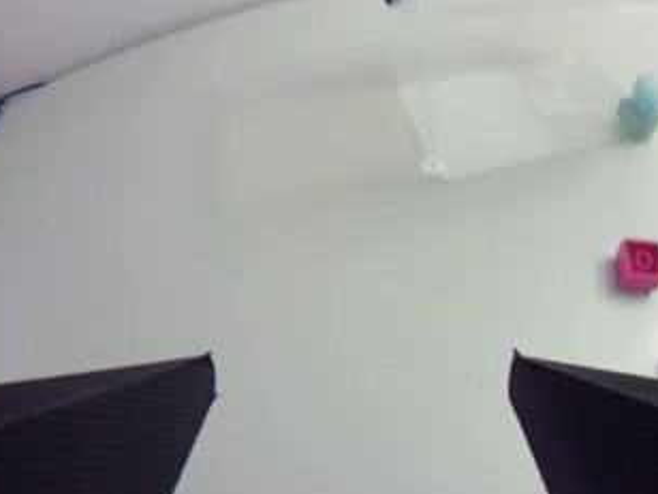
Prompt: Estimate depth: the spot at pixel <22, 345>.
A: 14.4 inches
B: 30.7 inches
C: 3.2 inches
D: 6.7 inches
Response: A

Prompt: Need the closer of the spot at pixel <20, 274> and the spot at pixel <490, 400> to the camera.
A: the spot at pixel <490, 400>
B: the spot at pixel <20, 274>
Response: A

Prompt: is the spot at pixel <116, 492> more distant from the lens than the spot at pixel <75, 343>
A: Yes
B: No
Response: B

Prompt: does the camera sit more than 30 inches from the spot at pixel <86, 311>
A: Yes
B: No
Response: B

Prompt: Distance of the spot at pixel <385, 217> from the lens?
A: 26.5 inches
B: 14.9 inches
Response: B

